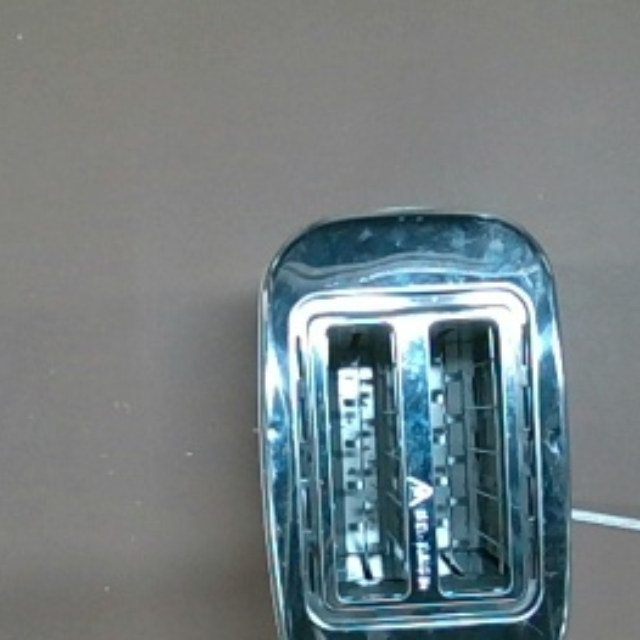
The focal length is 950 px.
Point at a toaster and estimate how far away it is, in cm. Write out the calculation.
Pixel: (412, 461)
Endpoints: (260, 463), (567, 450)
Size in pixels = √((567 − 260)² + (463 − 450)²) = 307 px
Physical size ≈ 15.5 cm
Distance = focal length × physical size ÷ size in pixels = 950 × 15.5 ÷ 307 = 48.0 cm
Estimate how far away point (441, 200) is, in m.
0.646
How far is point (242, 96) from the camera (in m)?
0.640
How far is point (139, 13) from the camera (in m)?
0.636
